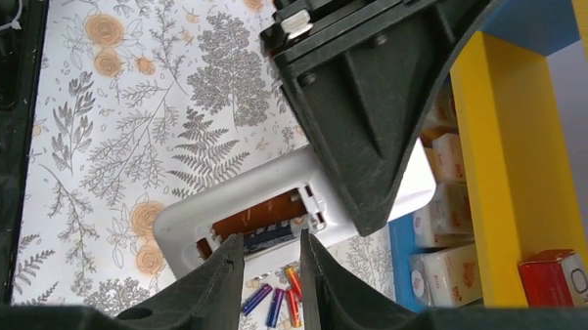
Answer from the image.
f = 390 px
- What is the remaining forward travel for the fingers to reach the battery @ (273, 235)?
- 0.6 inches
